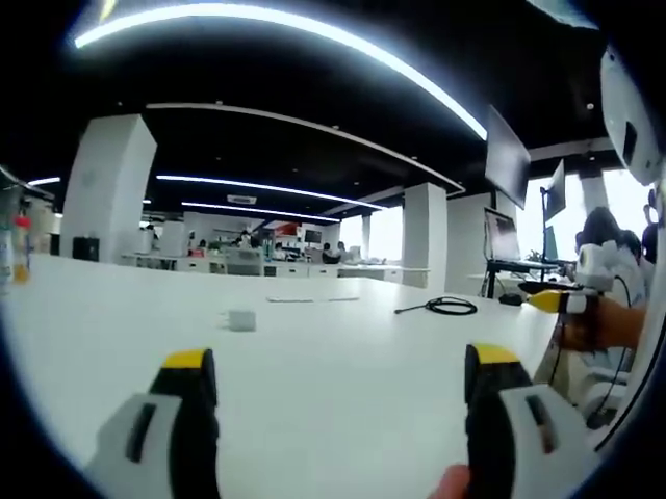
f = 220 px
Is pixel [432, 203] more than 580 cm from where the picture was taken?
No.
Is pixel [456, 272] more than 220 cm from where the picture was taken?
Yes.
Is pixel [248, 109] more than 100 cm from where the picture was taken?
Yes.
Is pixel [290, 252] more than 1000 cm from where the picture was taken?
No.
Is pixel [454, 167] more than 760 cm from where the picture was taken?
No.
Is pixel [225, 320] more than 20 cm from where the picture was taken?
Yes.
